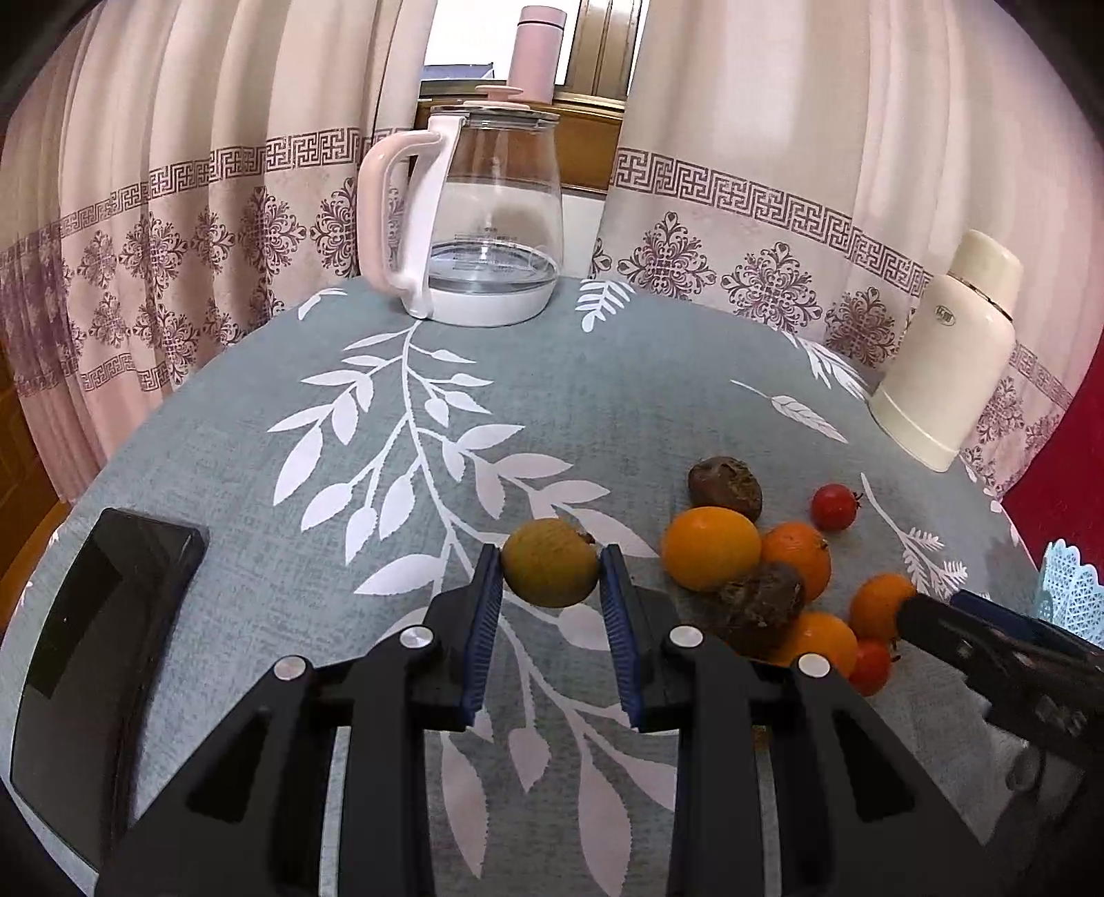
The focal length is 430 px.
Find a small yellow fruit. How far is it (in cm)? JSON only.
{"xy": [550, 565], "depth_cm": 11.3}
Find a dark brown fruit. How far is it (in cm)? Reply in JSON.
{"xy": [722, 481], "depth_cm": 20.2}
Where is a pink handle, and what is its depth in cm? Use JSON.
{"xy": [377, 166], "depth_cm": 22.0}
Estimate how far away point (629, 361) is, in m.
0.321
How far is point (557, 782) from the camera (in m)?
0.104
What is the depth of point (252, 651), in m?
0.114
